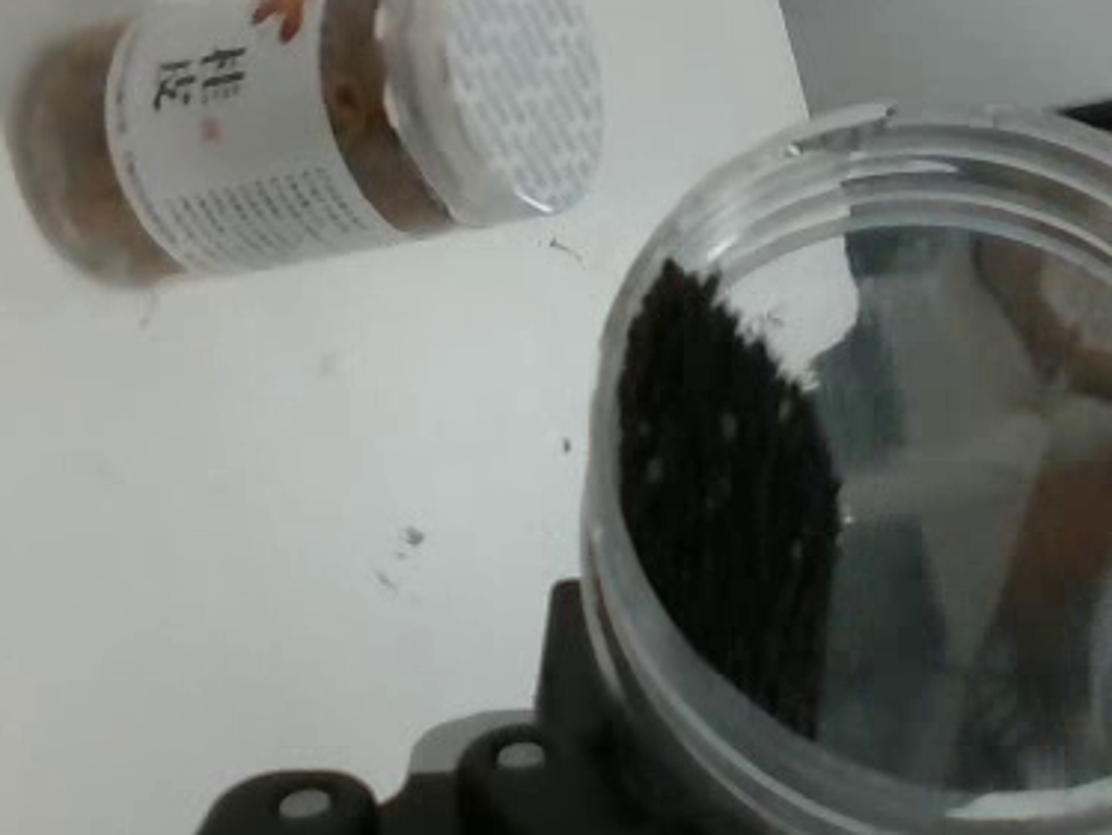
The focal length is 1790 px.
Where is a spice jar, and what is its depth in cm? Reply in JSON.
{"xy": [393, 93], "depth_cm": 36.1}
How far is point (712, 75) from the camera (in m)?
0.76
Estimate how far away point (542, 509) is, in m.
0.60
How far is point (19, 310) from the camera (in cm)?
40.6
